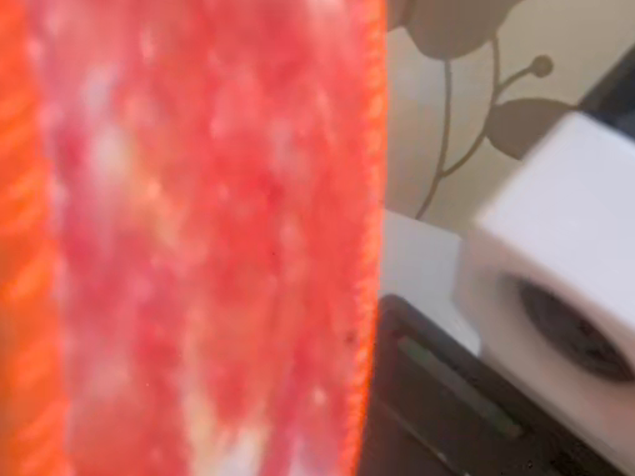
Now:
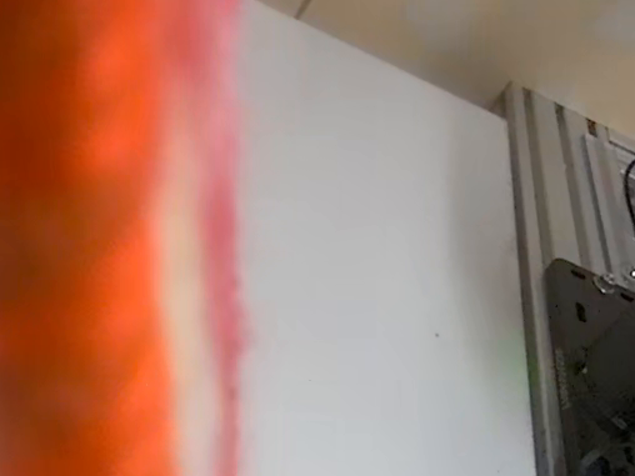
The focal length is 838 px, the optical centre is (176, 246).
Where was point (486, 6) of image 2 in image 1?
hidden
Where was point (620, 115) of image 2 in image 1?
out of view
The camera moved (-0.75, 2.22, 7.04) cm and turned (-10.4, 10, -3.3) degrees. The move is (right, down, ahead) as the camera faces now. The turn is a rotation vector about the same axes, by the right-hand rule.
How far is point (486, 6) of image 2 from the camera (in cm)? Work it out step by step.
Same point in image 1: hidden, so can't triangulate
Depth ≈ 67.9 cm
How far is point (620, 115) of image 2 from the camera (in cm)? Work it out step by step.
Same point in image 1: out of view, so can't triangulate
Depth ≈ 70.6 cm
